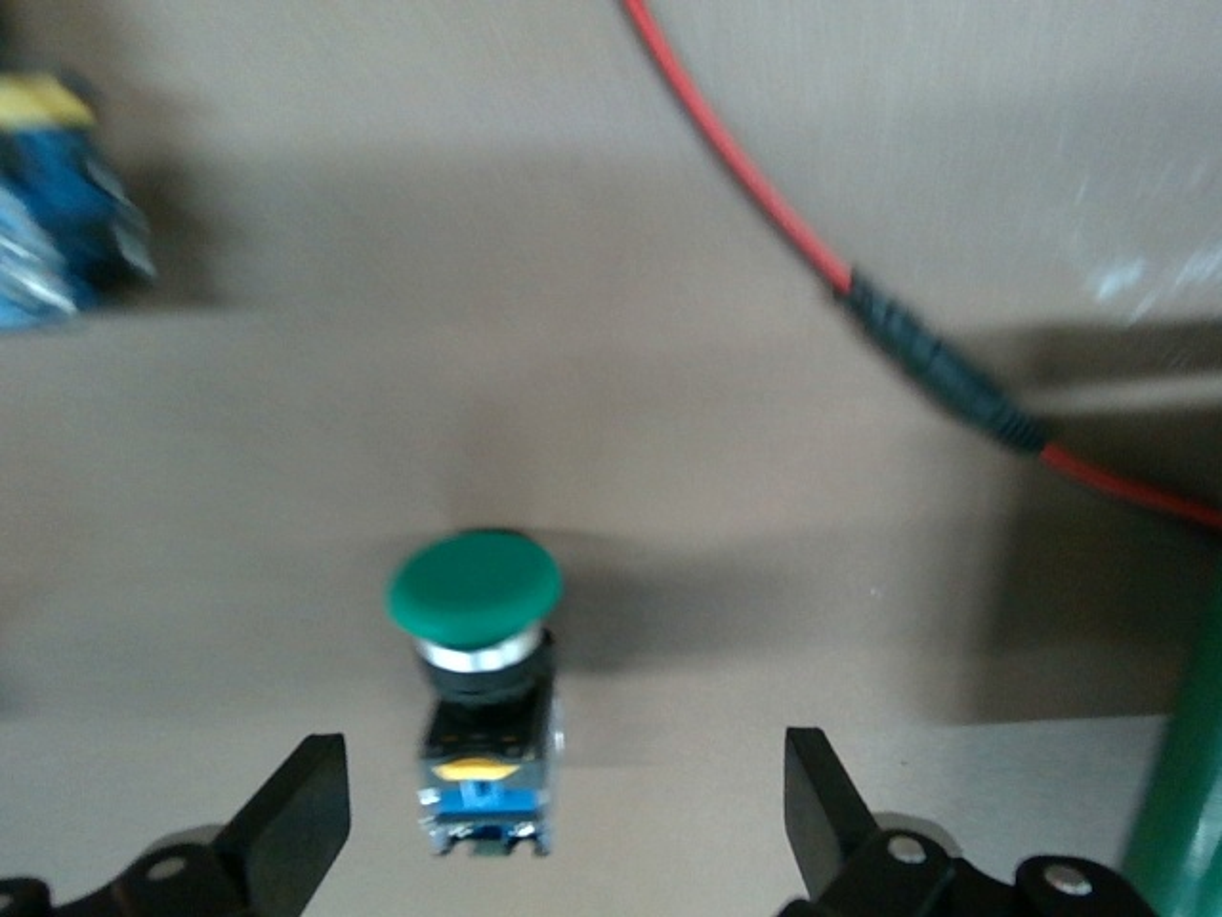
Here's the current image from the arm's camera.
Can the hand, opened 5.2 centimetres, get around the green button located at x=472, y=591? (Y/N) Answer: Y
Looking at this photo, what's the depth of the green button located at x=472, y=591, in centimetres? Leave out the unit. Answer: 16.8
